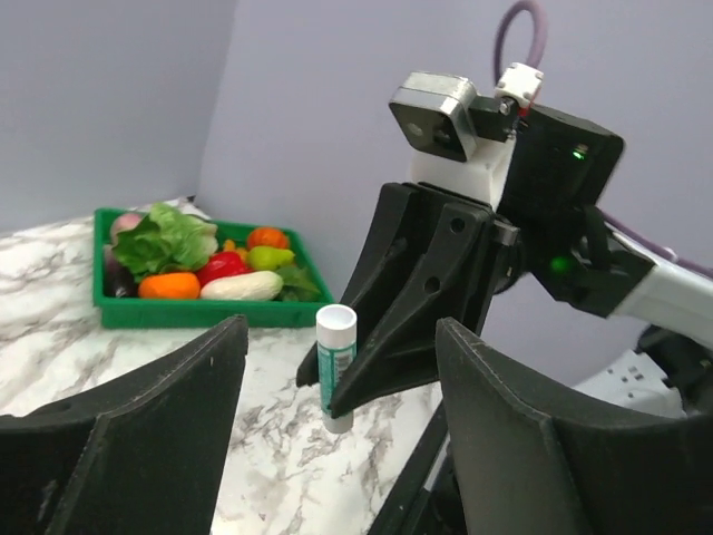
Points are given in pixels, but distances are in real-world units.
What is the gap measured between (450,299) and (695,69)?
1.872ft

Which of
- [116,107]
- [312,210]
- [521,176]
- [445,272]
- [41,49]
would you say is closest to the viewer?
[445,272]

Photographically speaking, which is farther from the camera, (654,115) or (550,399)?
(654,115)

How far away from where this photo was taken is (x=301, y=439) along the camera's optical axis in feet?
1.949

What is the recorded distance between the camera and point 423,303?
0.220m

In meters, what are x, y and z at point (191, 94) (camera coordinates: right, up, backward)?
(-0.333, 0.353, -0.855)

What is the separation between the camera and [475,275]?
230 millimetres

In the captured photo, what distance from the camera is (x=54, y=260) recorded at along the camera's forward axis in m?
0.681

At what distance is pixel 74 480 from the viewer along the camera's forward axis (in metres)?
0.060

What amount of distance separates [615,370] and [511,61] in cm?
46.1

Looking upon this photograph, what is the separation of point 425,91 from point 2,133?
682 millimetres

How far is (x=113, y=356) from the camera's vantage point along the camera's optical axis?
0.585 m

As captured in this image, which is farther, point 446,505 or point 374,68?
point 374,68

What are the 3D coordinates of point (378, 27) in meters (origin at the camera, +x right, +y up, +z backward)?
(0.031, 0.411, -0.725)

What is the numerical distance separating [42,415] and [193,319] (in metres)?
0.626

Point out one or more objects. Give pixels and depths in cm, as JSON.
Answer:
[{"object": "glue stick", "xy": [335, 361], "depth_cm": 21.1}]

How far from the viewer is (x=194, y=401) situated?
10.3cm

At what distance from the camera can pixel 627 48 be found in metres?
0.580
